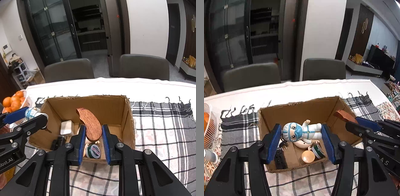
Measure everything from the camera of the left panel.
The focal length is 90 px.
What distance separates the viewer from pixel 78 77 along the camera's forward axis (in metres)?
0.576

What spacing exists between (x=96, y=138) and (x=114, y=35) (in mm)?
1503

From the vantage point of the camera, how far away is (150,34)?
2.875 feet

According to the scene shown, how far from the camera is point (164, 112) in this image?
13.02 inches

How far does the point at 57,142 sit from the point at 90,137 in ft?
0.745

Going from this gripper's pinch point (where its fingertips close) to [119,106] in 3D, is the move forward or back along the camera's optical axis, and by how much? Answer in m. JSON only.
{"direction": "forward", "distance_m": 0.120}

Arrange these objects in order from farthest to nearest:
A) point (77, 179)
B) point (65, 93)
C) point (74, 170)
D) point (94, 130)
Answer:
point (65, 93) > point (74, 170) > point (77, 179) > point (94, 130)

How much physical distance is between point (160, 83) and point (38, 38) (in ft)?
5.852

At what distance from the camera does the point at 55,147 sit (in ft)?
0.817

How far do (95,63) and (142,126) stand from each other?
86.00 inches

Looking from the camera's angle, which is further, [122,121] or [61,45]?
[61,45]

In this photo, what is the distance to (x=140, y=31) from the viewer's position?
890 millimetres

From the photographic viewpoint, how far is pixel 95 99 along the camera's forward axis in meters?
0.235

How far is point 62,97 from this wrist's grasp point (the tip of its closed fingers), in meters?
0.159

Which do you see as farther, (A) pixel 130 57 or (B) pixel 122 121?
(A) pixel 130 57

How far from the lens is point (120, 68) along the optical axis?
0.550 metres

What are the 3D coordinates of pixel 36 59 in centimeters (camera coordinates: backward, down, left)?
(-131.3, -71.6, 110.4)

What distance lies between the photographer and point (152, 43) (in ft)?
3.176

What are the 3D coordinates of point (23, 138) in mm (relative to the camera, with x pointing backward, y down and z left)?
(-69, 42, 80)

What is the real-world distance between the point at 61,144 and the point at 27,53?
5.884 feet

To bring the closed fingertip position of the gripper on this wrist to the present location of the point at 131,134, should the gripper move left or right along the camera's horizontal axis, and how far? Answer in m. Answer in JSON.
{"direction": "right", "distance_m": 0.069}

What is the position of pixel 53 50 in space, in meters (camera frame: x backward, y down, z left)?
(-1.310, -0.824, 0.733)

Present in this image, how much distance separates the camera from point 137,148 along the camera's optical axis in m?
0.256

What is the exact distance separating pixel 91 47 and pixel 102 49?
40.4 cm

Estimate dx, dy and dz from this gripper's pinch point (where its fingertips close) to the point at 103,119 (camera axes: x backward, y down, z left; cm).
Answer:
(-17.8, 2.8, -2.4)

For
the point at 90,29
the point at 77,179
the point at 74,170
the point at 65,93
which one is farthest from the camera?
the point at 90,29

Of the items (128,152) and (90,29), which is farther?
(90,29)
